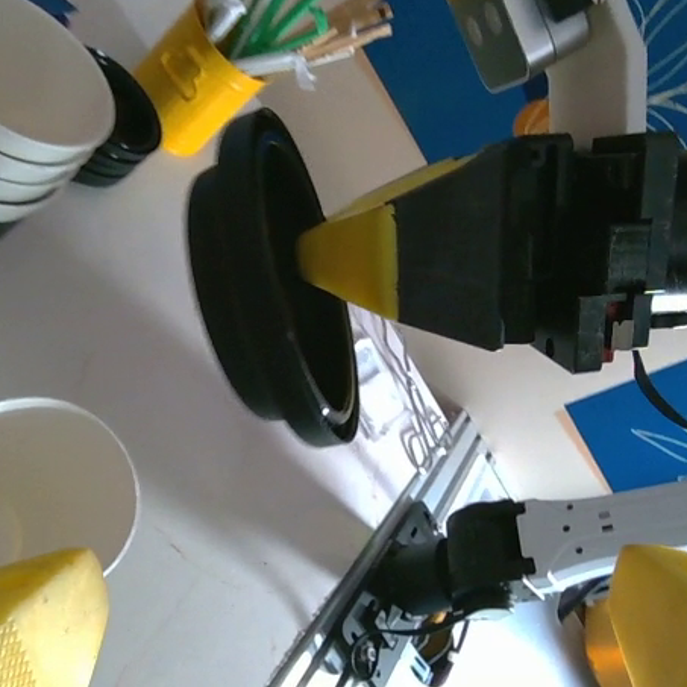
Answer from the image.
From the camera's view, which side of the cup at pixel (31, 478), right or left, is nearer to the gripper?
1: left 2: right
2
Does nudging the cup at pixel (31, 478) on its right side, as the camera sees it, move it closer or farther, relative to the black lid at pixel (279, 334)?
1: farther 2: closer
1
